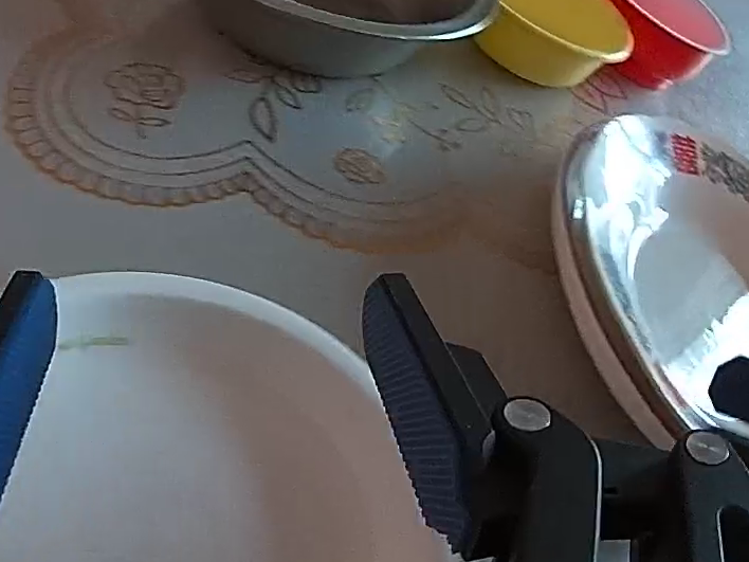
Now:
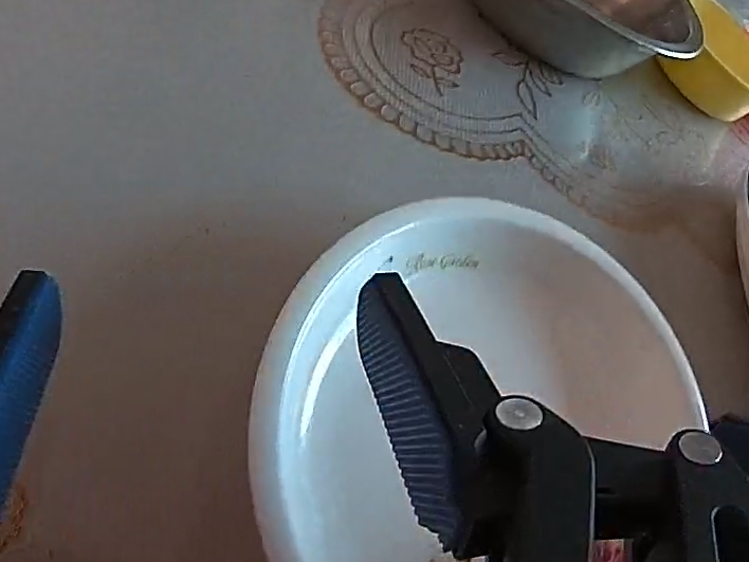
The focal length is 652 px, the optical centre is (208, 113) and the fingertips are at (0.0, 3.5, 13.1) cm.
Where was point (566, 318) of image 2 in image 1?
[235, 388]
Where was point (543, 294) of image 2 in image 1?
[193, 367]
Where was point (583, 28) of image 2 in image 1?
[315, 29]
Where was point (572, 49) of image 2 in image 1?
[321, 52]
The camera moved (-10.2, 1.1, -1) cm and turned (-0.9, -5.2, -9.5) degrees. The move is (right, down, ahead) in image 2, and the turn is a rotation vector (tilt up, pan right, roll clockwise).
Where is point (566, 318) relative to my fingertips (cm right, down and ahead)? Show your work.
In image 1: (235, 388)
Lens distortion: too large to triangulate
Estimated depth ≈ 18.2 cm
Right of the camera ≈ 11.7 cm
Down from the camera ≈ 6.7 cm
Offset = (right, down, depth) - fingertips = (11.7, 6.7, 18.2) - (0.0, 3.5, 13.1) = (11.7, 3.2, 5.1) cm
Would closing now pinch that exact spot? no
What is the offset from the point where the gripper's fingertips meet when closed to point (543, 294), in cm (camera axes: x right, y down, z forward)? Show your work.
In image 1: (193, 367)
Lens distortion: too large to triangulate
Estimated depth ≈ 18.6 cm
Right of the camera ≈ 10.9 cm
Down from the camera ≈ 5.9 cm
Offset = (right, down, depth) - fingertips = (10.9, 5.9, 18.6) - (0.0, 3.5, 13.1) = (10.9, 2.4, 5.5) cm
Would closing now pinch that exact spot? no
